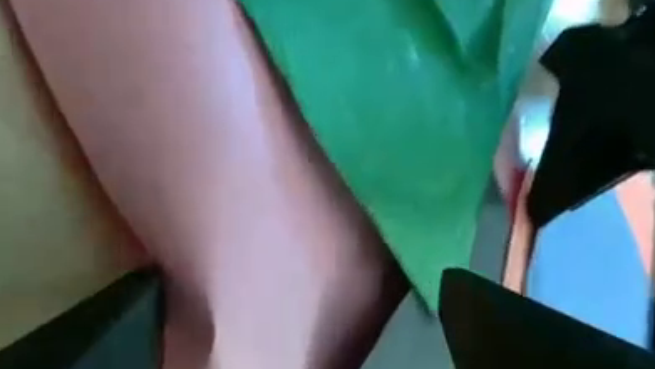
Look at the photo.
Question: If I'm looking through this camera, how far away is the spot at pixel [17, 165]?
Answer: It's roughly 9.3 cm from the lens.

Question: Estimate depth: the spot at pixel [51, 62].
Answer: 9.1 cm, roughly.

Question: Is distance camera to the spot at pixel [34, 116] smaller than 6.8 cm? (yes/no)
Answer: no

